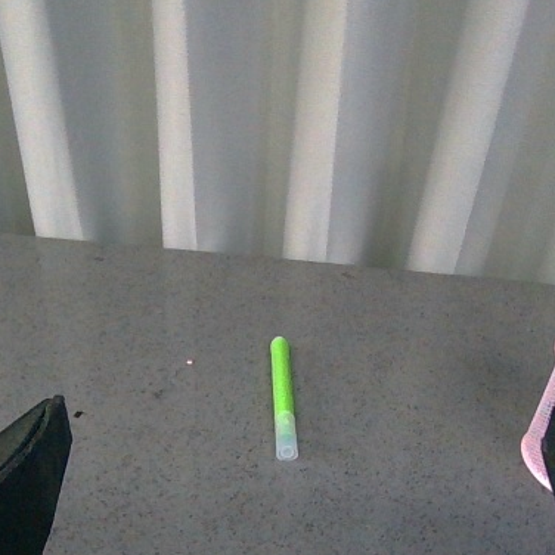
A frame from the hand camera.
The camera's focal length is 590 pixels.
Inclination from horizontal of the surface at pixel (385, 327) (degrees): 0
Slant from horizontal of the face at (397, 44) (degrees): 88
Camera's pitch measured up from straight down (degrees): 61
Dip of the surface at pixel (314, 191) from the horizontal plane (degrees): 84
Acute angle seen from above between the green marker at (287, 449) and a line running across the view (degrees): 87
